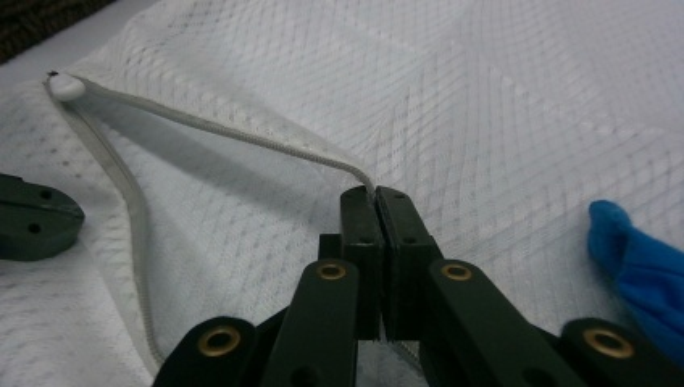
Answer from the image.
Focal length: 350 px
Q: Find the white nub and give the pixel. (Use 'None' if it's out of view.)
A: 68,87
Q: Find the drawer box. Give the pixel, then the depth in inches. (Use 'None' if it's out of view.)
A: None
